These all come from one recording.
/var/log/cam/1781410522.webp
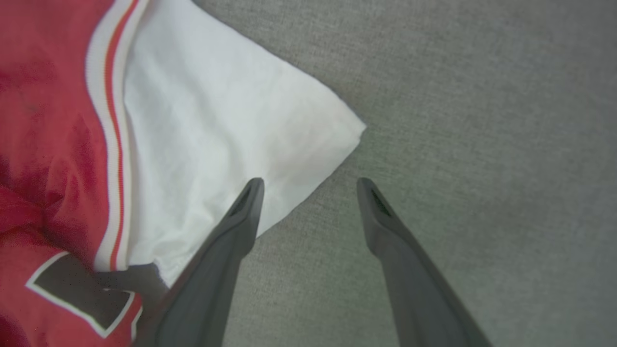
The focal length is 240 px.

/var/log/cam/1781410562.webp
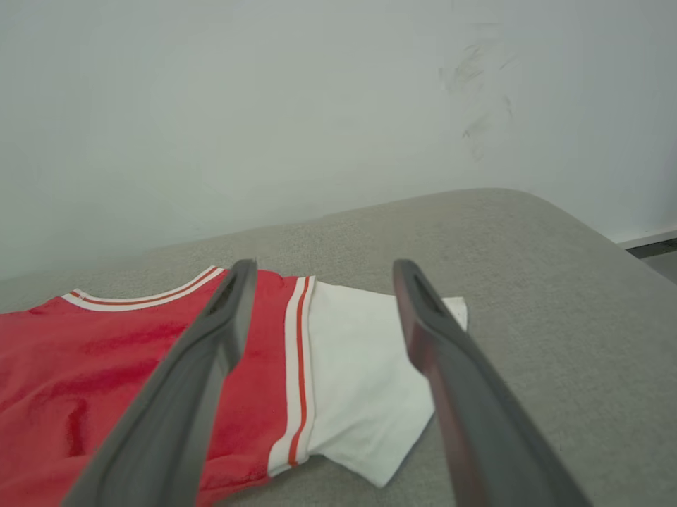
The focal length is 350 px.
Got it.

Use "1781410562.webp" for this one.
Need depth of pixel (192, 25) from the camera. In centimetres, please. The depth of pixel (192, 25) is 41.5 centimetres.
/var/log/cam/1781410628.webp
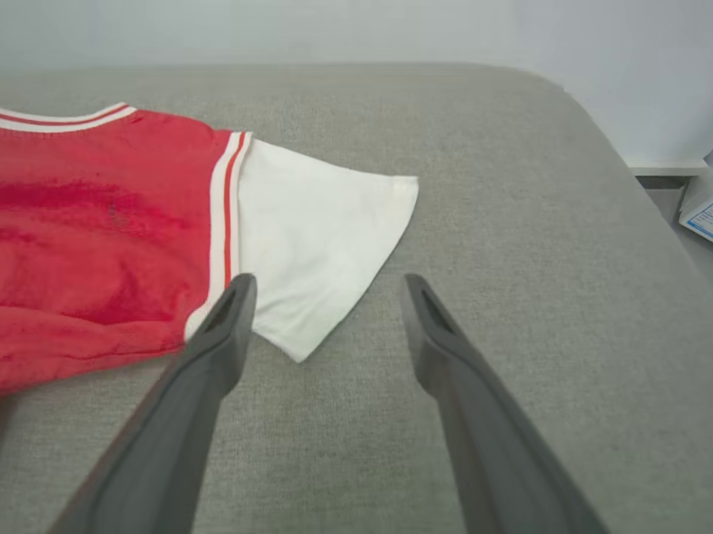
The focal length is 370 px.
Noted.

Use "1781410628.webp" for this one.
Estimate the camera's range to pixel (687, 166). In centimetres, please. The distance between the lens and pixel (687, 166) is 74.5 centimetres.
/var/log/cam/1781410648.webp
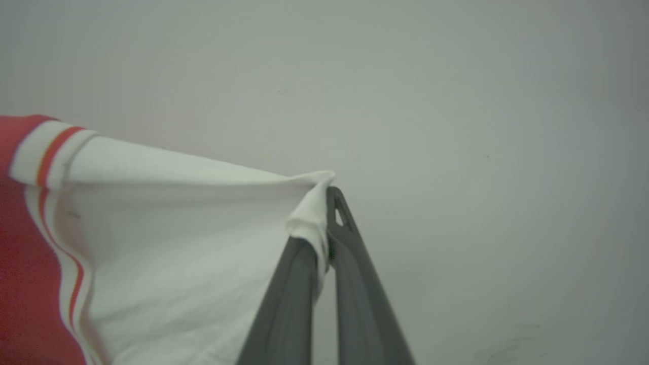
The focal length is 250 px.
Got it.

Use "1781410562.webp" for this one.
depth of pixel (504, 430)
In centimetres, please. Pixel (504, 430) is at a depth of 6.3 centimetres.
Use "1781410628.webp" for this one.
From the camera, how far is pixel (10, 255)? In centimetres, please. The camera is separated from pixel (10, 255) by 17.6 centimetres.
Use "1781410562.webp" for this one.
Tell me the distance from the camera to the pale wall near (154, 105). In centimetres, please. Measured from the camera, the pale wall near (154, 105) is 45.4 centimetres away.
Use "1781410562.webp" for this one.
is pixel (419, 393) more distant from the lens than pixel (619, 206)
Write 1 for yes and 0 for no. 0
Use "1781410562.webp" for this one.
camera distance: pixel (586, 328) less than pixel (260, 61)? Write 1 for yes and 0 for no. 1
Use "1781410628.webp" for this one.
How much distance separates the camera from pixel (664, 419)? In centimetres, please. In camera coordinates, pixel (664, 419) has a depth of 19.1 centimetres.
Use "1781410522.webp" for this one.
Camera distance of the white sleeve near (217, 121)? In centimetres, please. The white sleeve near (217, 121) lies at roughly 11.8 centimetres from the camera.
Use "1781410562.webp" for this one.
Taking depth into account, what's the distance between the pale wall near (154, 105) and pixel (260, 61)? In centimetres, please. A straight line from the pale wall near (154, 105) to pixel (260, 61) would be 15.8 centimetres long.
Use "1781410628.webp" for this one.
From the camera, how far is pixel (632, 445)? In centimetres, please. From the lens, pixel (632, 445) is about 18.1 centimetres away.
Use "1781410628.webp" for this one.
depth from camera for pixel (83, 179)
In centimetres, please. The depth of pixel (83, 179) is 19.9 centimetres.
